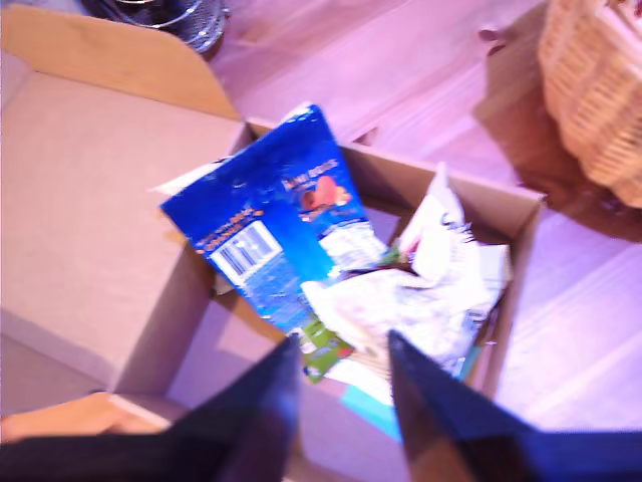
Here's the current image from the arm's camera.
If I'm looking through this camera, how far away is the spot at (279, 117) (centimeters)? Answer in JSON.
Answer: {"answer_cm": 39}
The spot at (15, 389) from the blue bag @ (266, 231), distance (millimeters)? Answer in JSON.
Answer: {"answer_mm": 170}
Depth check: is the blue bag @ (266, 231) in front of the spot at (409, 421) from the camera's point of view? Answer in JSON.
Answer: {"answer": false}
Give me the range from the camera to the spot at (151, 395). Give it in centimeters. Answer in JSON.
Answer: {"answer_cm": 29}
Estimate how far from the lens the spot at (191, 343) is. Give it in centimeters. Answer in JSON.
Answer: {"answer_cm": 32}
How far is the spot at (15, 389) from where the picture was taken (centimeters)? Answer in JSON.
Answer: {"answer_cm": 26}
